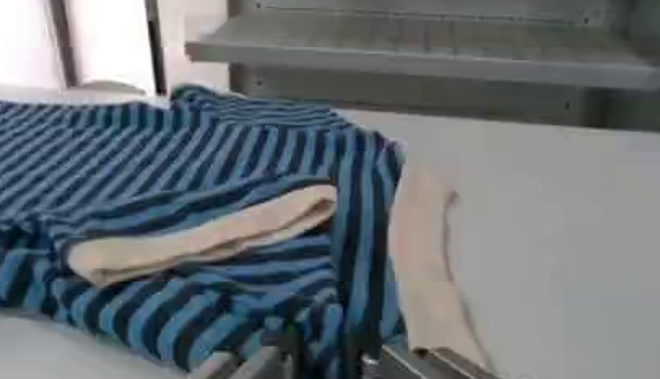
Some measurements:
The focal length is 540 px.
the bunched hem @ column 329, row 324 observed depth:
23.4 cm.
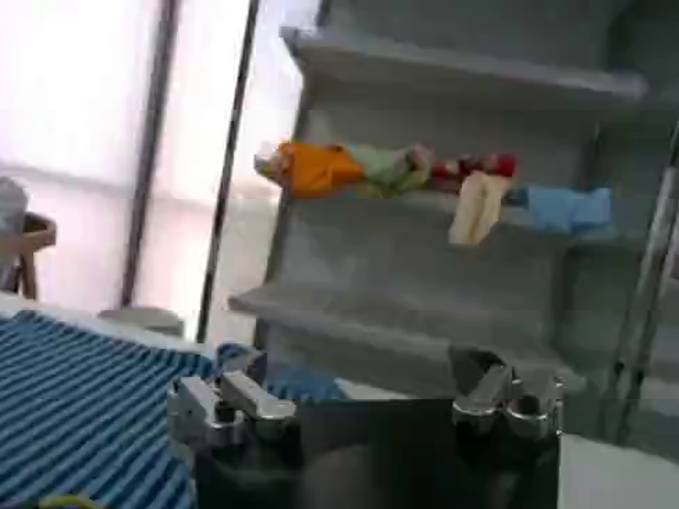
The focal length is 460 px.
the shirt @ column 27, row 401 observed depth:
36.7 cm.
